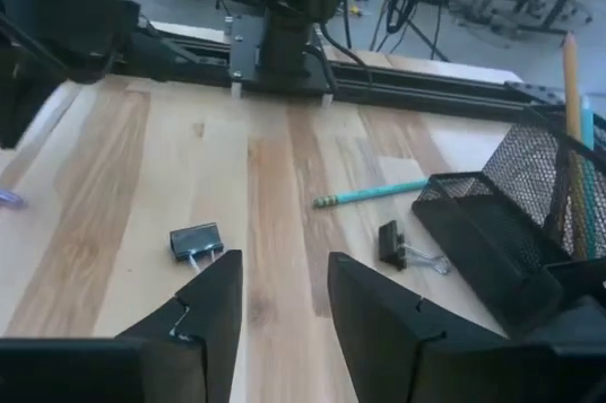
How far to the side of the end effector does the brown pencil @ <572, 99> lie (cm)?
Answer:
Best guess: 22.2 cm to the right.
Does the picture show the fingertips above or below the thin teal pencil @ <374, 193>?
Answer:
In the picture, the fingertips are below the thin teal pencil @ <374, 193>.
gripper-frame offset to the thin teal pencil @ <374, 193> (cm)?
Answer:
Move 9.7 cm to the right, 5.1 cm down and 21.1 cm forward.
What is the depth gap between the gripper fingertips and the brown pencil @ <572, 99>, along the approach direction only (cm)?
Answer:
That'd be 17.8 cm.
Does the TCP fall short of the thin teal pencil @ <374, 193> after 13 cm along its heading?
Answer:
yes
